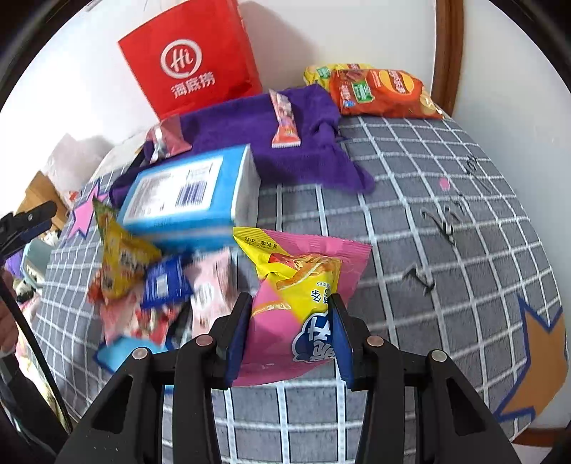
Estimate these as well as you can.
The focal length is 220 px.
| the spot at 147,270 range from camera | 199 millimeters. |
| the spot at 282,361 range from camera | 92 millimeters. |
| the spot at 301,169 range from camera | 224 millimeters. |
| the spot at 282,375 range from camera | 97 millimeters. |
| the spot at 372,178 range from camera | 221 millimeters. |
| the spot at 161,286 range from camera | 168 millimeters. |
